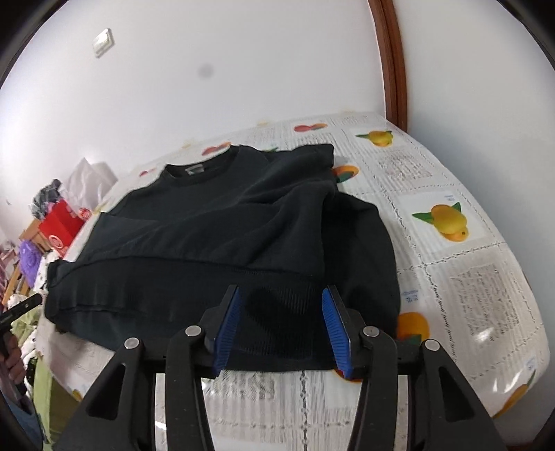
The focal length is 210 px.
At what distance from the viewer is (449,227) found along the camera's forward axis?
19.1 centimetres

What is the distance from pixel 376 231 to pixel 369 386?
0.147 meters

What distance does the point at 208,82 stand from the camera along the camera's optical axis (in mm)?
450

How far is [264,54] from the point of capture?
0.404 metres

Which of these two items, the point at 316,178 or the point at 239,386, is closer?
the point at 239,386

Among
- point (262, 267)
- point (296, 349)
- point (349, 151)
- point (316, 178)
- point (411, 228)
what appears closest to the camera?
point (296, 349)

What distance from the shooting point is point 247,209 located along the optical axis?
17.7 centimetres

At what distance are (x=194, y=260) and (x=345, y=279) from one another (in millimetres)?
114

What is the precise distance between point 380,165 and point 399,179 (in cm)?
4.6

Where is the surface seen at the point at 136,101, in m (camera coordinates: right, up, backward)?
(-0.456, 0.422, -0.456)

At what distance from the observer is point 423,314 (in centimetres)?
14.1

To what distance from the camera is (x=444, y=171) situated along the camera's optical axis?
0.856 feet

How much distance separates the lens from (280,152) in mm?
372

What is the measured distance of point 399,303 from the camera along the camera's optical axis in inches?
5.25

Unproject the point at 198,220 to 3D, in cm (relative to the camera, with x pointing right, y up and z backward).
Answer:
(-7.0, 1.4, -17.2)

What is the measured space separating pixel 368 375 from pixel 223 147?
0.533 m

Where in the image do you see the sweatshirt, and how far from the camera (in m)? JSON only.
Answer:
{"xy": [215, 236], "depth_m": 0.164}

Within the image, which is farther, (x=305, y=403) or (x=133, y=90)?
(x=133, y=90)

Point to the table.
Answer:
(468, 278)
